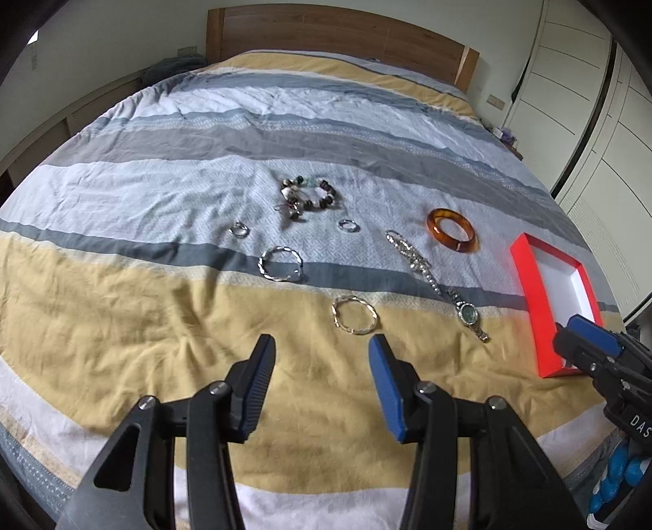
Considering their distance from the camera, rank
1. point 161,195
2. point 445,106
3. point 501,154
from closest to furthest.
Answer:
point 161,195 < point 501,154 < point 445,106

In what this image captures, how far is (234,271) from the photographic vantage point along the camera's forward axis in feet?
0.696

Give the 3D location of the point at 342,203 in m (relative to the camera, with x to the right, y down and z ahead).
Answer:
(0.023, -0.086, 0.295)

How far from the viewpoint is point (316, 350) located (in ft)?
0.592

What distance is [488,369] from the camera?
7.46 inches

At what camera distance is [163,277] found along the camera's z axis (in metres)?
0.194

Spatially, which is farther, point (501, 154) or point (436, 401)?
point (501, 154)

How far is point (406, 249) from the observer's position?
26.3 cm

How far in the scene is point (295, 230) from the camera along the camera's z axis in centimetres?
25.2

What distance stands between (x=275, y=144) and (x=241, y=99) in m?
0.359

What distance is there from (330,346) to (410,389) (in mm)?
111

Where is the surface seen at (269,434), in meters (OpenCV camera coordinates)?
(-0.035, 0.104, 0.136)

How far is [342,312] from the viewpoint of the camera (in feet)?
0.666

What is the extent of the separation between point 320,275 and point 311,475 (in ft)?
0.534

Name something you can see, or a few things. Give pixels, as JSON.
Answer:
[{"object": "silver twisted bangle", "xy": [281, 264]}, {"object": "beaded bracelet", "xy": [308, 196]}, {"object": "gold twisted bangle", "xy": [355, 315]}, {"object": "silver chain", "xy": [412, 255]}]

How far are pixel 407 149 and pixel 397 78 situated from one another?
3.308 feet

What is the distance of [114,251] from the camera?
0.198 metres

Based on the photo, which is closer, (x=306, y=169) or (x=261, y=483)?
(x=261, y=483)
